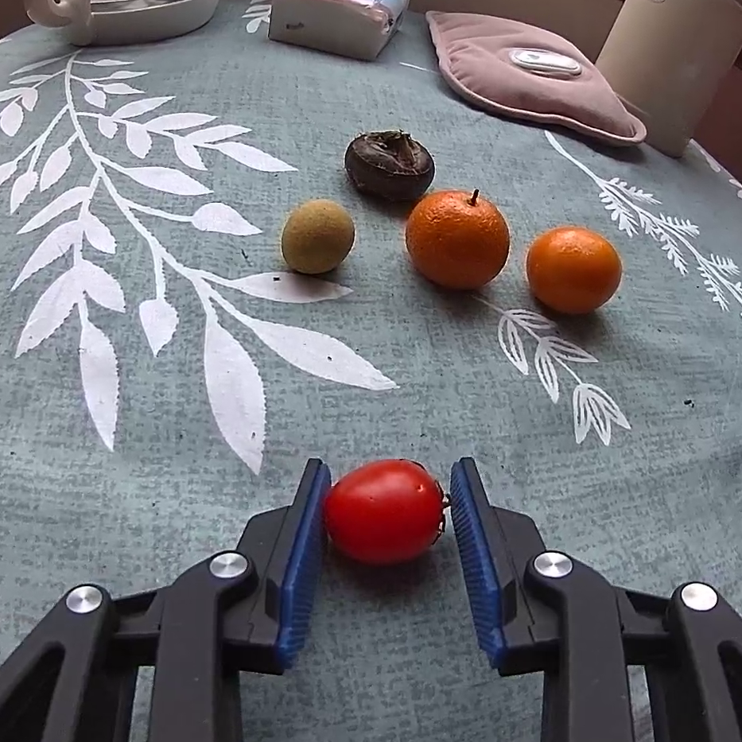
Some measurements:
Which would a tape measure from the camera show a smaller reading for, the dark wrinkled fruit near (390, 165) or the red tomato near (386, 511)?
the red tomato
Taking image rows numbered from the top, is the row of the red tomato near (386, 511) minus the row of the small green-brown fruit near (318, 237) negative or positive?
positive
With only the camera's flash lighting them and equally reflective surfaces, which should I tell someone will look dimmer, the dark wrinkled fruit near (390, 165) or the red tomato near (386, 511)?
the dark wrinkled fruit
